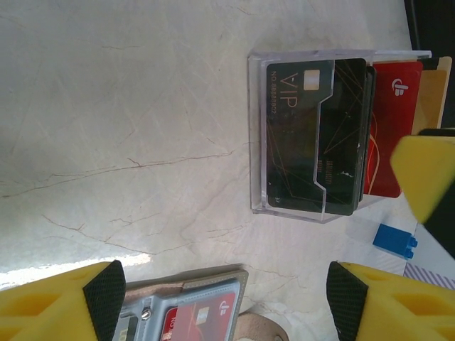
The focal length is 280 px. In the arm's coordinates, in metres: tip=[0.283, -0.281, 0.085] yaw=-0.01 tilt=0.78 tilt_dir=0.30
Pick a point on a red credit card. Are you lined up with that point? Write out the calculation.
Red credit card: at (397, 78)
Spot straight below the gripper: (133, 219)
Error right in the image ≈ 0.149 m
Error up in the image ≈ 0.070 m
Image right, in the arm's axes = (cos(yaw), sin(yaw)) = (cos(-0.01), sin(-0.01)) = (1.000, -0.010)
Image up, in the arm's axes = (-sin(yaw), cos(yaw)) = (0.010, 1.000)
Move = error right * image right + error up * image up = 0.149 * (1.000, -0.010) + 0.070 * (0.010, 1.000) = (0.150, 0.069) m
New position = tip + move = (0.283, -0.281) + (0.150, 0.069) = (0.433, -0.212) m
Distance to move = sqrt(0.150^2 + 0.069^2) = 0.165 m
Lined up (within 0.02 m)? 0.165 >= 0.02, so no
